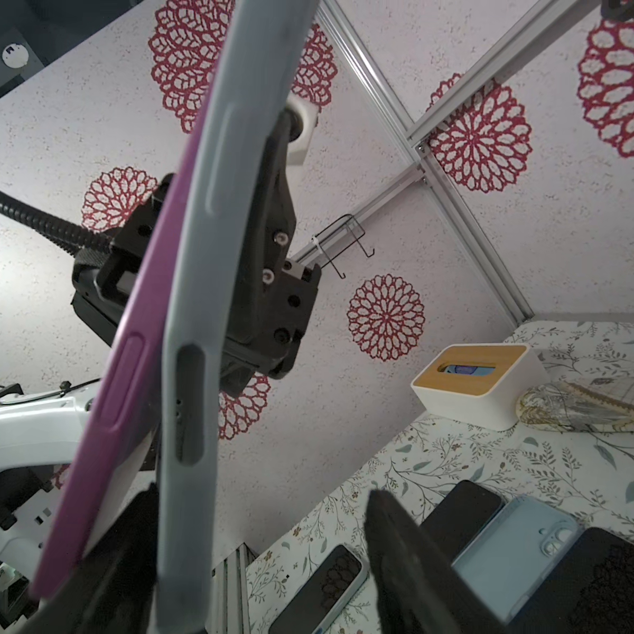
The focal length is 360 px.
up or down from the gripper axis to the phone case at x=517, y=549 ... down
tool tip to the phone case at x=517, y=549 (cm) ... 42
